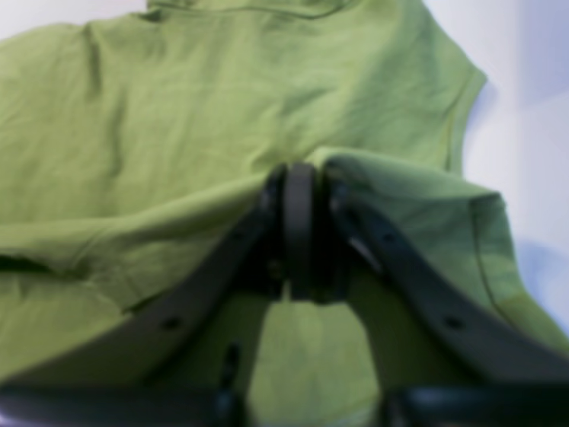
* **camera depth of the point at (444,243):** 16.3 cm.
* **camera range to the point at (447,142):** 18.8 cm.
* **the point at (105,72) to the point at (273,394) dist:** 23.4 cm.
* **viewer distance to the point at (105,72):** 23.6 cm.
